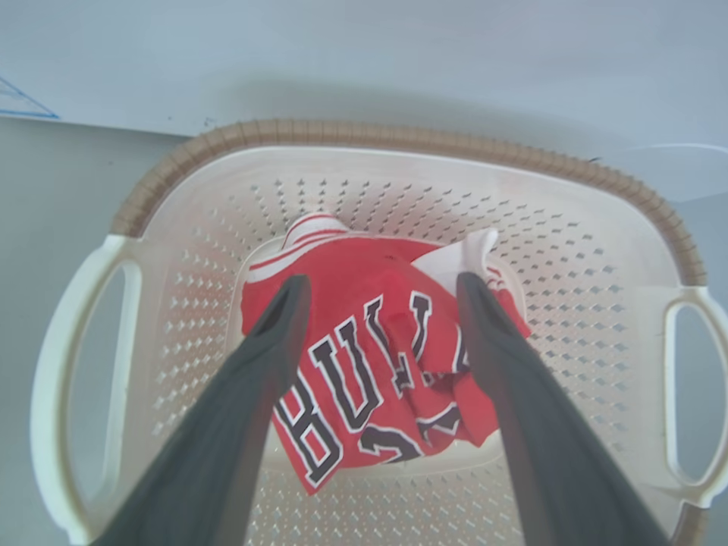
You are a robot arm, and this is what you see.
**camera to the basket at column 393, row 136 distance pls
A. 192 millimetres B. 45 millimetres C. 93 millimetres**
A

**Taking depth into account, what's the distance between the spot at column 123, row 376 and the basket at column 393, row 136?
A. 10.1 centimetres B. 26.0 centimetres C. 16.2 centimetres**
C

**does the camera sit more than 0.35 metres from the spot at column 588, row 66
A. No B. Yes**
A

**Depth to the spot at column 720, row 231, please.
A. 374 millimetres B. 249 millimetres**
A

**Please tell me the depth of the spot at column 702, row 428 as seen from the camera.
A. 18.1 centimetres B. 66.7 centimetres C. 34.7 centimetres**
C

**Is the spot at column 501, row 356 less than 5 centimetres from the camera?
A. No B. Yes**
A

